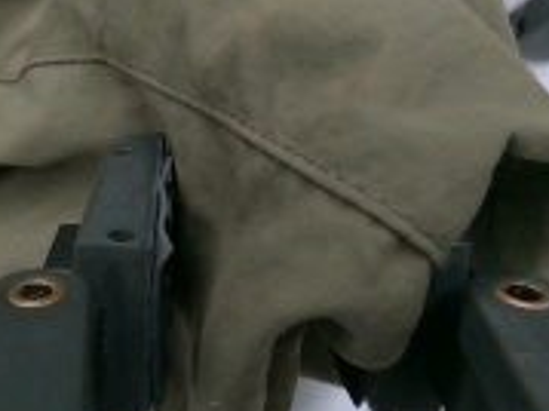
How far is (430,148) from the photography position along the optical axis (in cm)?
7.7

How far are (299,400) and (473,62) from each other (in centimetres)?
9.8

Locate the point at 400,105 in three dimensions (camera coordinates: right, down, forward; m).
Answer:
(0.014, -0.012, 0.079)

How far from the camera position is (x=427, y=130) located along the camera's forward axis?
0.255 feet

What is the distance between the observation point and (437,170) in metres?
0.077

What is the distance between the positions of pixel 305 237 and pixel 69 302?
28mm

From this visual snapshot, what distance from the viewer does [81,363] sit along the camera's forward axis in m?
0.061

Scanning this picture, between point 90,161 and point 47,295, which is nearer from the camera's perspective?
point 47,295

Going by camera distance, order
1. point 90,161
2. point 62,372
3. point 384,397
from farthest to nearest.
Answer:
point 90,161, point 384,397, point 62,372

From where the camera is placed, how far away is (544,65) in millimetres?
210

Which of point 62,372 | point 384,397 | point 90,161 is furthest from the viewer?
point 90,161

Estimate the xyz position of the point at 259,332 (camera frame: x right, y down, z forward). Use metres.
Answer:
(-0.002, 0.015, 0.080)

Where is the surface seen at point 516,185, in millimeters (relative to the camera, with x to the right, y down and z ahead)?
(32, -3, 94)

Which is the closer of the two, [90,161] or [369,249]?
[369,249]

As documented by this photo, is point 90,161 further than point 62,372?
Yes

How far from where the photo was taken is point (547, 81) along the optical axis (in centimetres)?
20.7

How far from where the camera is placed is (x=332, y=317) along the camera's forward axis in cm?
7.9

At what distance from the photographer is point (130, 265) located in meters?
0.076

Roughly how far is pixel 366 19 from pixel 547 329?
39mm

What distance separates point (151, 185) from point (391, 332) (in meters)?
0.035

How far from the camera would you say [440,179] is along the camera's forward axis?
7.7cm
